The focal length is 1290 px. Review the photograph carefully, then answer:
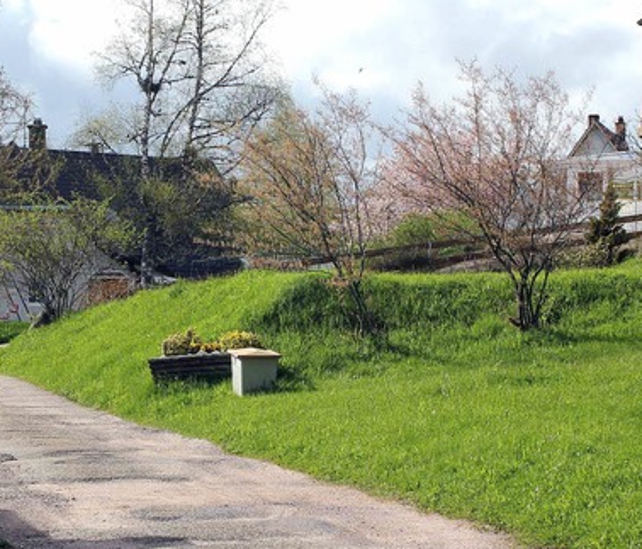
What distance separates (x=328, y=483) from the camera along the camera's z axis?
503 inches

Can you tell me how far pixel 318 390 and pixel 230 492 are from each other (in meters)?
6.99

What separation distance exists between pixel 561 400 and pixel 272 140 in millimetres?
14189

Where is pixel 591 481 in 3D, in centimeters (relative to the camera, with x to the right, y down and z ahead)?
(215, 165, 1037)

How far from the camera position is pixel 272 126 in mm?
30480

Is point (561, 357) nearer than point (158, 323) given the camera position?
Yes

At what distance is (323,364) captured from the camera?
20.8m

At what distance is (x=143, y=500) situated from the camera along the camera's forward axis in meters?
11.7

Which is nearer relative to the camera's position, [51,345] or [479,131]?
[479,131]

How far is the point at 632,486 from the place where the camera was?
1002cm

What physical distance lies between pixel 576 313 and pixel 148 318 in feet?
34.4

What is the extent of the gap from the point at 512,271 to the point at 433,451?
9.28m

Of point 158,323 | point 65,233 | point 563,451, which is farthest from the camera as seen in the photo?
point 65,233

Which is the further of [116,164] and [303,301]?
[116,164]

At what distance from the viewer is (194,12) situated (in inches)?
1810

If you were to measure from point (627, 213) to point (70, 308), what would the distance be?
620 inches

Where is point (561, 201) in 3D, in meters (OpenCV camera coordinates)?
(4.03, -1.22, 22.21)

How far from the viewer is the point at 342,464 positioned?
13275 mm

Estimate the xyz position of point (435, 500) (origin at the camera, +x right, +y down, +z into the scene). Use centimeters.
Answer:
(99, 195, 1117)

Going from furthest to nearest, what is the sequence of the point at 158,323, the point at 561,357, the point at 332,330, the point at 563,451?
the point at 158,323 → the point at 332,330 → the point at 561,357 → the point at 563,451

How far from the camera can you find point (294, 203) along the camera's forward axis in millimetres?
24979

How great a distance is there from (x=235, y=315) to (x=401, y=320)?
143 inches

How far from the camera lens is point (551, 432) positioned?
12347 millimetres
